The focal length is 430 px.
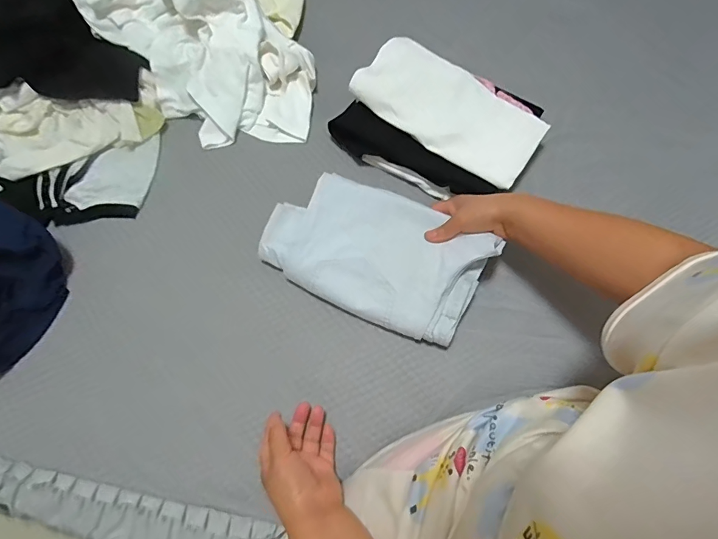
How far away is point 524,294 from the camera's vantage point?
1.856 feet

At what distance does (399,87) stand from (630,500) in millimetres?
574

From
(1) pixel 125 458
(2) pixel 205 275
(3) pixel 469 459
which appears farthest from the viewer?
(2) pixel 205 275

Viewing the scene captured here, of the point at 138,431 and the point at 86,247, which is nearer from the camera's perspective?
the point at 138,431

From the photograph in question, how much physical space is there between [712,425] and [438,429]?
33.9 cm

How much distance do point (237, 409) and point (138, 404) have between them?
0.117 m

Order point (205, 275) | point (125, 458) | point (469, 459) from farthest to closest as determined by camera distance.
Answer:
1. point (205, 275)
2. point (125, 458)
3. point (469, 459)

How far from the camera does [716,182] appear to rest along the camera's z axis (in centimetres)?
64.5

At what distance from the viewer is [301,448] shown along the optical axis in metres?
0.509

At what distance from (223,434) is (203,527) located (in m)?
0.097

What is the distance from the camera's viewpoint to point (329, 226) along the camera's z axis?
0.574 meters

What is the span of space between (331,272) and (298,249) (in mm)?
56

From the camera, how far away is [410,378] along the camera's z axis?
0.550m

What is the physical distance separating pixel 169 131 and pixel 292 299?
13.50 inches

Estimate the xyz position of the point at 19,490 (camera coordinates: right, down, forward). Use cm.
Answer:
(-37.2, 24.4, 51.2)

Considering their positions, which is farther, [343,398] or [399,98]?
[399,98]

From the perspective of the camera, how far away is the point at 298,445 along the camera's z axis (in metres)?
0.510

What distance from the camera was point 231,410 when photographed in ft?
1.802

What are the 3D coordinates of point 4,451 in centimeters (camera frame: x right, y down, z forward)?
(-40.9, 21.1, 54.1)

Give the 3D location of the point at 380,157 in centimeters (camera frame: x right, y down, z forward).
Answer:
(3.5, -16.8, 63.9)

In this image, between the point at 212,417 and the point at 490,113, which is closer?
the point at 212,417

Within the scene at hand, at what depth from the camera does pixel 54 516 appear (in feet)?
1.692

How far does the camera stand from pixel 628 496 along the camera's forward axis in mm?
210
